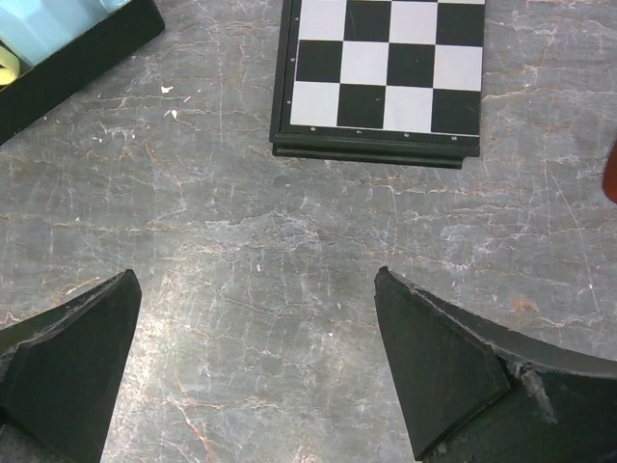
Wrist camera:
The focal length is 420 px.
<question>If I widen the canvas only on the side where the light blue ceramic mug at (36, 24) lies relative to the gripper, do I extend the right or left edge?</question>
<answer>left</answer>
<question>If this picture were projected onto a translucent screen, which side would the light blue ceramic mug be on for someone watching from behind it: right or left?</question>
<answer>right</answer>
